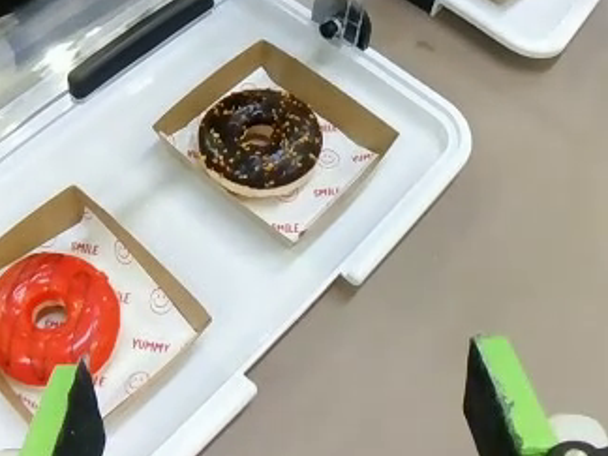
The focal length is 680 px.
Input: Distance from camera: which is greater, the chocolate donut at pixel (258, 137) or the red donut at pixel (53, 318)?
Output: The chocolate donut sits farther back.
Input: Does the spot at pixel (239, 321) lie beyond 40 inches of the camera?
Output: no
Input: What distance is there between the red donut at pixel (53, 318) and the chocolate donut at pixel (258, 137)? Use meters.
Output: roughly 0.196 meters
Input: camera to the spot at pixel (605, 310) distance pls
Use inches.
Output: It's 19.9 inches away.
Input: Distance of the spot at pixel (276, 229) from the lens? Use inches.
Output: Somewhere near 18.6 inches.
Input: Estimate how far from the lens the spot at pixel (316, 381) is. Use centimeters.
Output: 45.2 centimeters.
